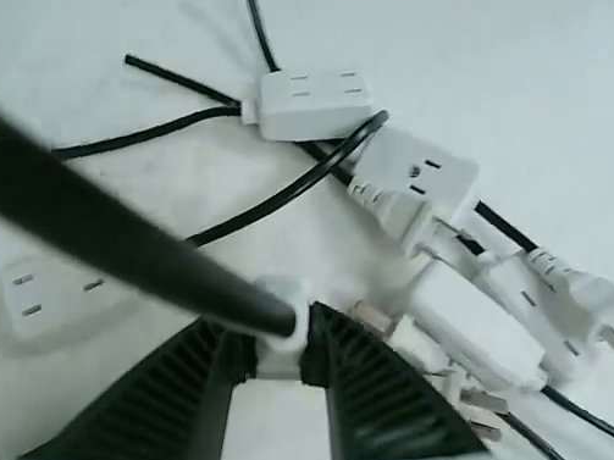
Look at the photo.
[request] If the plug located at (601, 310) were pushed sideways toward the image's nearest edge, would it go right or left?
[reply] Right.
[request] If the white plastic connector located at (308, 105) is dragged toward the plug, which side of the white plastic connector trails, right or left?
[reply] Left.
